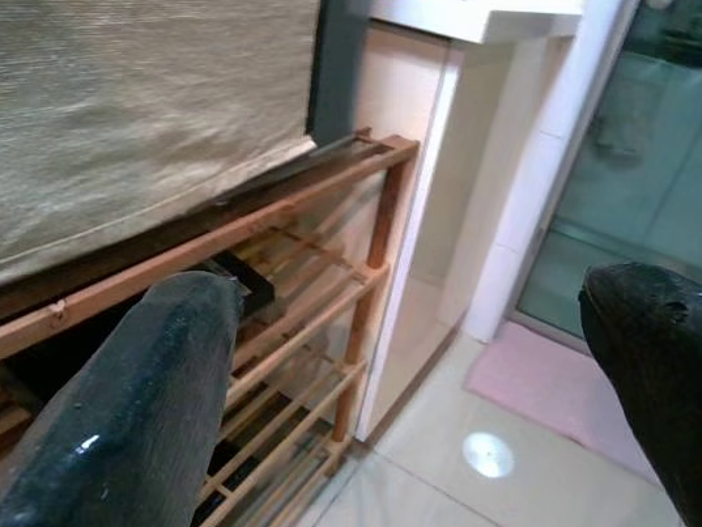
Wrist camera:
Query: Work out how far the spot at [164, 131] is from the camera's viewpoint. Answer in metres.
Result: The distance from the camera to the spot at [164, 131] is 0.318 metres.
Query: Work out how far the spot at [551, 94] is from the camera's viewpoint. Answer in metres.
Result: The distance from the camera to the spot at [551, 94] is 1.011 metres.
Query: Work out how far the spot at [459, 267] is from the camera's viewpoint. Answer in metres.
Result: The distance from the camera to the spot at [459, 267] is 0.997 metres.
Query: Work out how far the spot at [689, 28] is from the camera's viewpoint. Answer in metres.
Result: The distance from the camera to the spot at [689, 28] is 0.995 metres.
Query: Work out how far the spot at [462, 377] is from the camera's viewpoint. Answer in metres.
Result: The distance from the camera to the spot at [462, 377] is 1.195 metres.
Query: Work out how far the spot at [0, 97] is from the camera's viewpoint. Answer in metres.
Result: The distance from the camera to the spot at [0, 97] is 0.238 metres.
